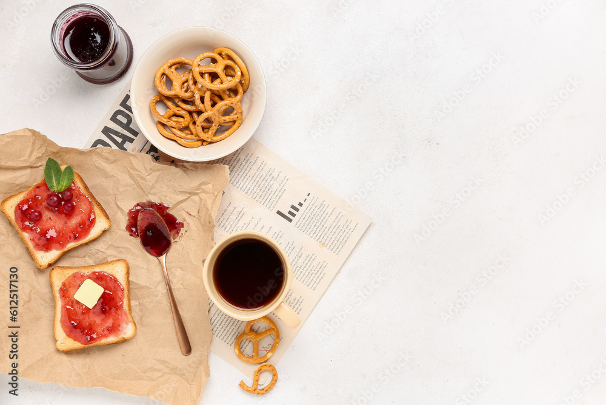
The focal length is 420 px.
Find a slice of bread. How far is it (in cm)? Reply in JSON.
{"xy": [109, 269], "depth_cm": 47.7}
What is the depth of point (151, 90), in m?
0.470
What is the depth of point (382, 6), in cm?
50.5
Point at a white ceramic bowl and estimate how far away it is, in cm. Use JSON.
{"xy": [189, 51], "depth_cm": 47.7}
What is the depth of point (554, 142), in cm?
51.6
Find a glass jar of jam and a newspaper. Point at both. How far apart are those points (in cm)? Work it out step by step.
Glass jar of jam: pixel (91, 44), depth ≈ 47.2 cm
Newspaper: pixel (269, 215), depth ≈ 49.8 cm
Offset across the image ≈ 27.4 cm
Depth offset = 49.8 - 47.2 = 2.6 cm
Straight-line distance = √(offset across the image² + depth offset²) = √(27.4² + 2.6²) = 27.5 cm
